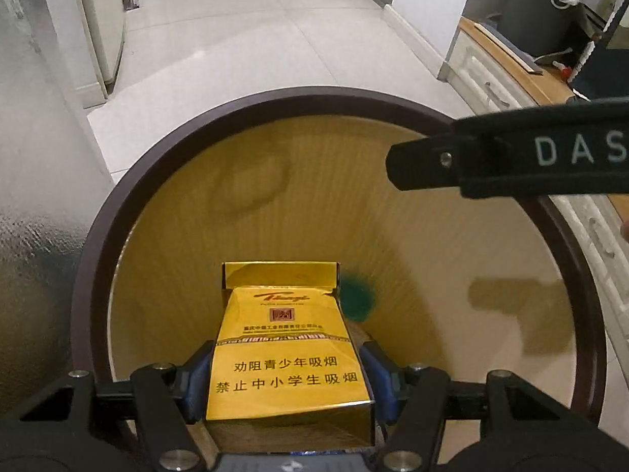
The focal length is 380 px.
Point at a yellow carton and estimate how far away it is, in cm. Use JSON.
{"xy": [287, 382], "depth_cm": 11.3}
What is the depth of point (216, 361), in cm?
12.1
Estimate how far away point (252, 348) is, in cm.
12.7
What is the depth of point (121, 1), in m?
1.121
